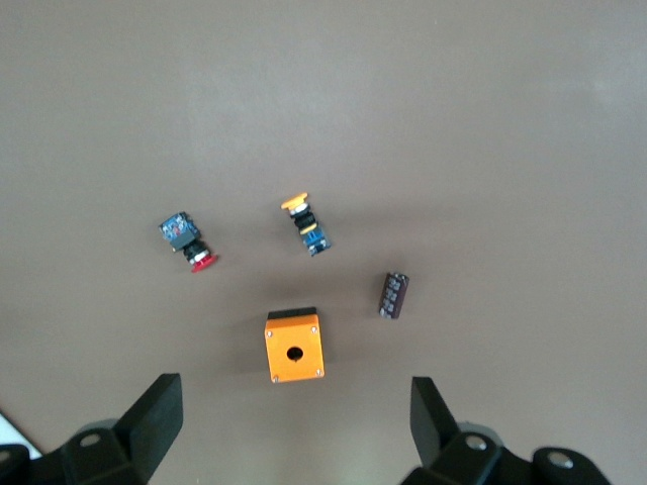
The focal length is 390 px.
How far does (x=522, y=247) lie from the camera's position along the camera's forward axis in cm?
57.4

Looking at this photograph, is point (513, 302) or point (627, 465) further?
point (627, 465)

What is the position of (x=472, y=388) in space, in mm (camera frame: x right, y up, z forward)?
(234, -231, 621)

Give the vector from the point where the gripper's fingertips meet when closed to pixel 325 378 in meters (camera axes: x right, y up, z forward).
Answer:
(0.009, -0.146, 0.436)

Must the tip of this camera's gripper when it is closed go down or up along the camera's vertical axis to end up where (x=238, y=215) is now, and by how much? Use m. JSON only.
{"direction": "up", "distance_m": 0.099}

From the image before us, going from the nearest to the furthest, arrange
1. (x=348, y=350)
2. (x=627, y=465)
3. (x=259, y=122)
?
(x=259, y=122) < (x=348, y=350) < (x=627, y=465)

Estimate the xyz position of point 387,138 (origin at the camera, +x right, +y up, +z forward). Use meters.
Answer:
(0.083, 0.142, 0.526)

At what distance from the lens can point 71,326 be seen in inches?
21.80

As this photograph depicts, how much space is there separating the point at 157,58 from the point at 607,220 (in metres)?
0.664

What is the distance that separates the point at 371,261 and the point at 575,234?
1.011 ft

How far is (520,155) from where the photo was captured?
54.3 centimetres

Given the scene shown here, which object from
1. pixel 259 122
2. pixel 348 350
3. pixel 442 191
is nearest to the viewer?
pixel 259 122

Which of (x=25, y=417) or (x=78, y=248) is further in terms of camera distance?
(x=25, y=417)

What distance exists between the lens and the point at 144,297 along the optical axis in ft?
1.810

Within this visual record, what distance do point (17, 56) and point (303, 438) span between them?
2.146 ft

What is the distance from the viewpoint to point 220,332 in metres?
0.571

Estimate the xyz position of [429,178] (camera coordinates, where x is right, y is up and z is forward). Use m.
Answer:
(0.143, 0.091, 0.542)

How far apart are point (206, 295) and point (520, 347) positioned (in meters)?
0.486

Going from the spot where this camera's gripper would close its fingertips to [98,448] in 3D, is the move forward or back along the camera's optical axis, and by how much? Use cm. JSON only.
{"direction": "back", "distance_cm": 5.4}

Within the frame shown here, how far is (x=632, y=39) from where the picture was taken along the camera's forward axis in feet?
1.703

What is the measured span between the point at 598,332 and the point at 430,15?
1.774ft

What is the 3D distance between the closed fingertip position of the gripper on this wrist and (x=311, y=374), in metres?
0.382

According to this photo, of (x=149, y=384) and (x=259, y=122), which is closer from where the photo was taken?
(x=259, y=122)

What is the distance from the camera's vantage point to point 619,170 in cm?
55.8

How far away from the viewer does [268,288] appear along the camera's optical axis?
1.842ft

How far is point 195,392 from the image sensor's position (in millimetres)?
590
